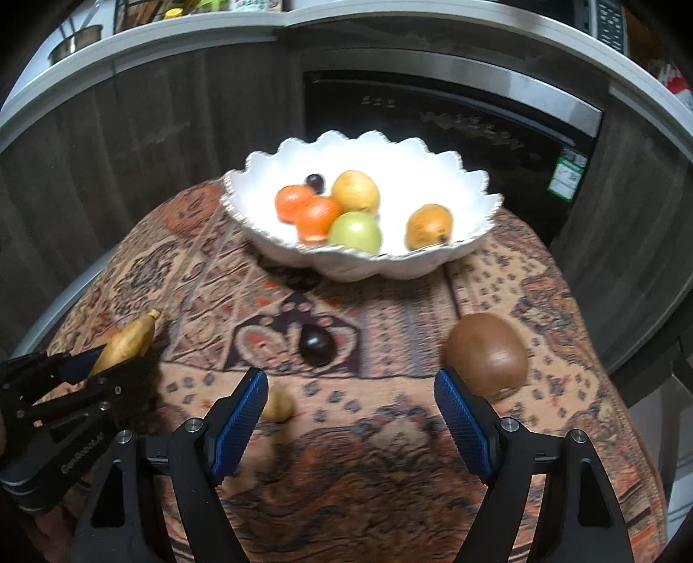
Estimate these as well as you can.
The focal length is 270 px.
Which has the larger distance to the camera, the spot at 517,368 or the spot at 179,365? Reply in plain English.
=> That would be the spot at 179,365.
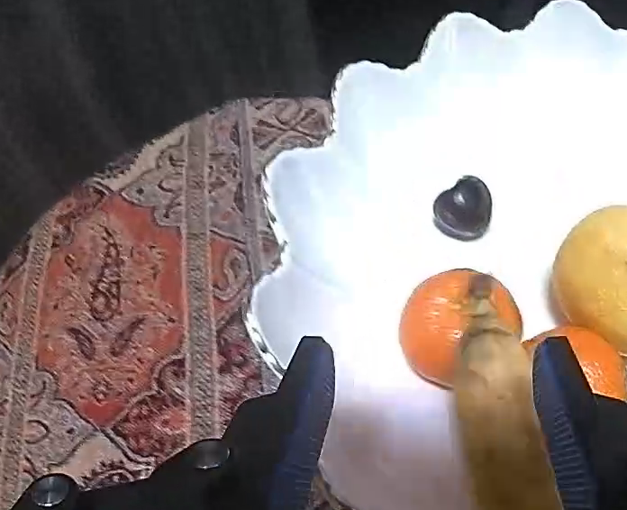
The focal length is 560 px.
Which has the larger distance to the camera, the spot at 228,58 or the spot at 522,410? Reply in plain English.
=> That would be the spot at 228,58.
